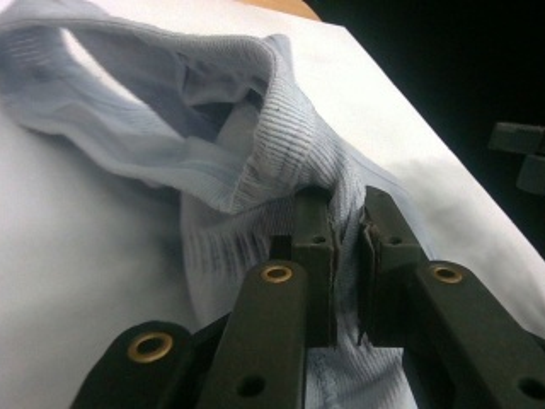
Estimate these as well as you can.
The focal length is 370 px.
camera range to the spot at (12, 51):
0.195 m
the spot at (11, 273) range from camera:
0.160 m
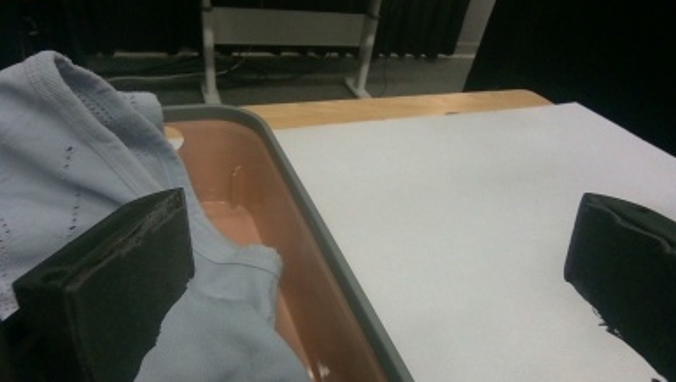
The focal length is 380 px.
camera range to the spot at (501, 254):
0.331 m
the spot at (27, 109) range from camera:
0.197 m
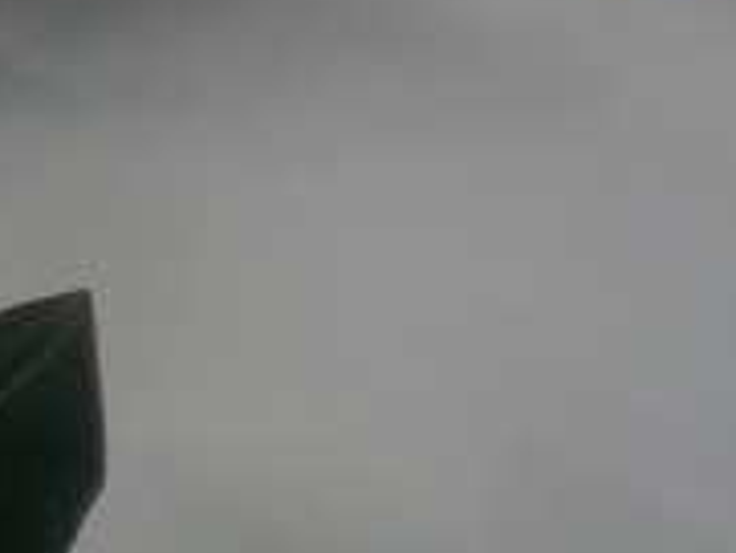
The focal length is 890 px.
camera range to the spot at (664, 424):
0.209 m
the spot at (559, 465) range from camera:
0.202 m
